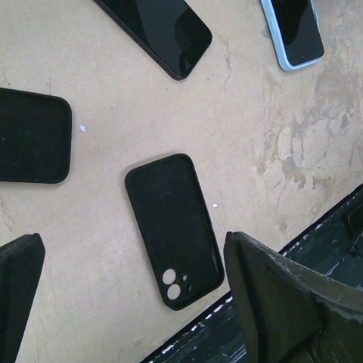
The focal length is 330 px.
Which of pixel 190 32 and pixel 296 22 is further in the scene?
pixel 296 22

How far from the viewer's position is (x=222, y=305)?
0.367 metres

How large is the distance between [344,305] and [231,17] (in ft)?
1.232

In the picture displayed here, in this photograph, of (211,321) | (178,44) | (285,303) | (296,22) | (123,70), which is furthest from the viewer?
(296,22)

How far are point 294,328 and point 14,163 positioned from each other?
24.6cm

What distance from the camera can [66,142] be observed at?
278 millimetres

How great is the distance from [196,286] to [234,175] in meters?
0.131

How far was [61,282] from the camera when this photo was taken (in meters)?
0.280

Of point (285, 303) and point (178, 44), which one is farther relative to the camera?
point (178, 44)

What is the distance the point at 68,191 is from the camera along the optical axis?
0.284 meters

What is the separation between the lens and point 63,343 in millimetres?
281

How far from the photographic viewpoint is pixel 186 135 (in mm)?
347

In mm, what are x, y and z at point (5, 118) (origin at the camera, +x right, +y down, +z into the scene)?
(-145, -52, 254)

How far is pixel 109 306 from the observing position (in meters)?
0.303

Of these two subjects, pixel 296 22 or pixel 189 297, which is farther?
pixel 296 22

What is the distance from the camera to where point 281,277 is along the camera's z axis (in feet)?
0.309

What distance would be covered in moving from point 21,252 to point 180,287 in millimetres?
247

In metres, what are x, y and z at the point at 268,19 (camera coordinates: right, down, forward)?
(0.103, -0.192, 0.398)

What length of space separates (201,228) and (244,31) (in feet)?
0.769

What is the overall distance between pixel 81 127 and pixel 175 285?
0.607ft

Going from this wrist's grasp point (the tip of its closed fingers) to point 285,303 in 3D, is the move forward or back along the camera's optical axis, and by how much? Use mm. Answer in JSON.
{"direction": "back", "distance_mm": 56}

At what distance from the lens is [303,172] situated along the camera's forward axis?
437 mm

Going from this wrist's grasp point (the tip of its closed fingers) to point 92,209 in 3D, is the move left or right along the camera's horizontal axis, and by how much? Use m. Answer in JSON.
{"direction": "left", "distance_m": 0.061}

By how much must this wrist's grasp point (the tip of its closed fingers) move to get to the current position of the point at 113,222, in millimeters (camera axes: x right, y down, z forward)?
(-43, 12, 159)

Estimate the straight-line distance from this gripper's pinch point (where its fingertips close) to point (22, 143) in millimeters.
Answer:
170

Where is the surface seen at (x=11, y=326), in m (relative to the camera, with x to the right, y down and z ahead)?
(-0.059, 0.051, 0.107)

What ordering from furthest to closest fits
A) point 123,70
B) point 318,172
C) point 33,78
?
point 318,172 → point 123,70 → point 33,78
